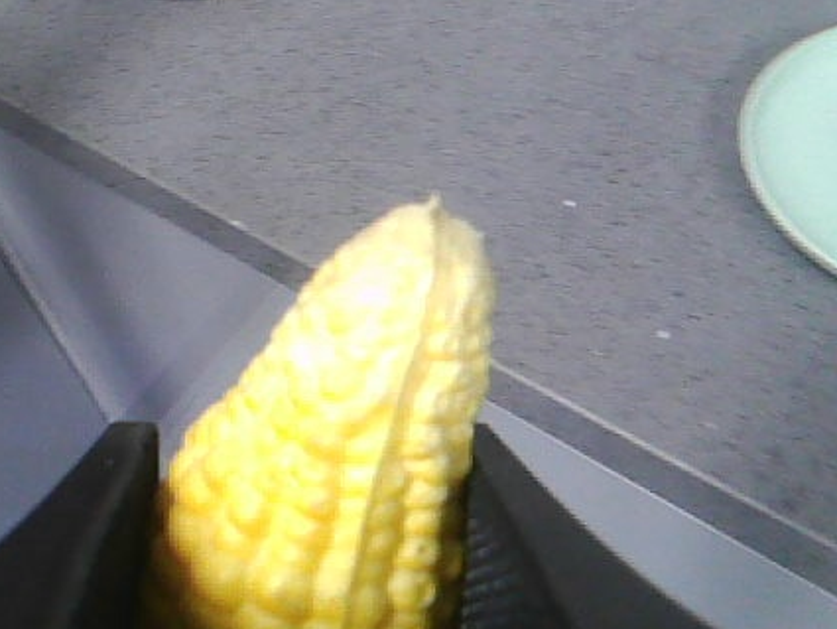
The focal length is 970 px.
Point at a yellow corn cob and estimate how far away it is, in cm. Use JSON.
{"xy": [306, 572], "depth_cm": 9.7}
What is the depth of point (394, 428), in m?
0.100
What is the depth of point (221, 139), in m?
0.594
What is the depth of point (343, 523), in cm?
9.8
